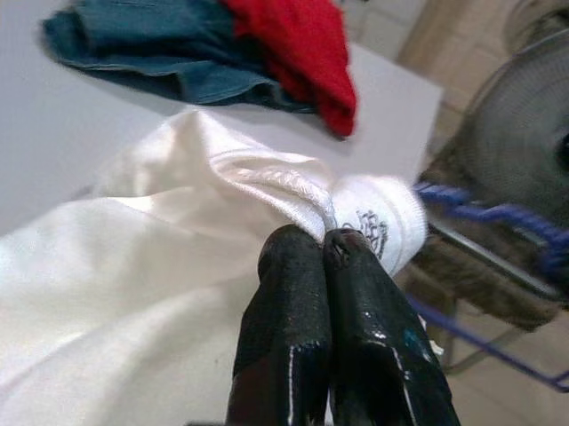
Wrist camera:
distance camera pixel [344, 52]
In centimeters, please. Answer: 45.4
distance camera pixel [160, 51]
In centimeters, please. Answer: 41.4
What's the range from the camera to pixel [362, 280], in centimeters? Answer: 6.7
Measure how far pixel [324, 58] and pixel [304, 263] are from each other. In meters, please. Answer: 0.413
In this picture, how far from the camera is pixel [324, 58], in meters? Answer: 0.431
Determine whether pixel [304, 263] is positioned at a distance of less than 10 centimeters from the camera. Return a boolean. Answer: True
